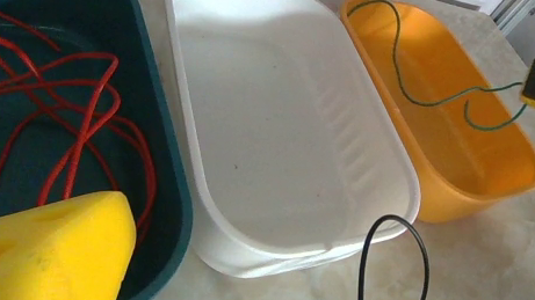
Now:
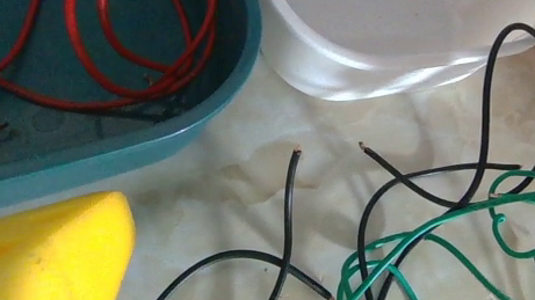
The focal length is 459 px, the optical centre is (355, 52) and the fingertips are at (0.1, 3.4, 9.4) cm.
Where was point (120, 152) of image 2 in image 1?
out of view
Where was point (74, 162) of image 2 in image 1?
out of view
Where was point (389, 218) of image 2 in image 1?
out of view
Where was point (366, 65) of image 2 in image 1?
[270, 253]
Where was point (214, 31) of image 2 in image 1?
[149, 222]
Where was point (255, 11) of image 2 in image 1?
[188, 209]
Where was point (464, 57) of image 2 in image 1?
[347, 243]
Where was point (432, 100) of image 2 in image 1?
[327, 273]
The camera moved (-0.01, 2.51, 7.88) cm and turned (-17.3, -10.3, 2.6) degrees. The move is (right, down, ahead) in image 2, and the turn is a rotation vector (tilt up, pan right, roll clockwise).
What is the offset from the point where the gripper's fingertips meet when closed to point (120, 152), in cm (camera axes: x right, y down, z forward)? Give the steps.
In image 1: out of view, so can't triangulate
Depth by eye ~ 13.9 cm
Right of the camera = (x - centre x) * depth / focal length = (120 - 355) * 13.9 / 459 = -7.1 cm
Down from the camera = (y - centre y) * depth / focal length = (152 - 52) * 13.9 / 459 = 3.0 cm
From the fingertips = (right, down, depth) - fingertips = (-7.1, 3.0, 13.9) - (0.1, 3.4, 9.4) = (-7.2, -0.4, 4.5) cm
Between the fingers? no
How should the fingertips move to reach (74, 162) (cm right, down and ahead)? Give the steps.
In image 1: out of view, so can't triangulate
Depth by eye ~ 13.0 cm
Right of the camera ~ -8.1 cm
Down from the camera ~ 3.2 cm
From the fingertips = (right, down, depth) - fingertips = (-8.1, 3.2, 13.0) - (0.1, 3.4, 9.4) = (-8.2, -0.2, 3.6) cm
Between the fingers? no
